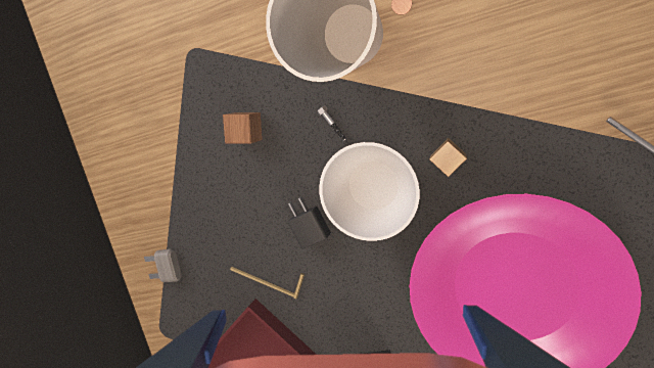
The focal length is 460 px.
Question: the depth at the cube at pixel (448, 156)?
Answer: 0.406 m

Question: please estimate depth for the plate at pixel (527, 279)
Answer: 0.430 m

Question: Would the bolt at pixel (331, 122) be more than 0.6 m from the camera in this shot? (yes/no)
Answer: no

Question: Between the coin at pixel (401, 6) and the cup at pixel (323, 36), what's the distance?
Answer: 0.075 m

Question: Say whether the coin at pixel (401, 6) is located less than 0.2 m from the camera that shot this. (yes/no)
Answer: no

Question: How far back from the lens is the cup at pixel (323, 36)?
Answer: 0.428 m

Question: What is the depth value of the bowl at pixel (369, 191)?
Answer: 0.453 m

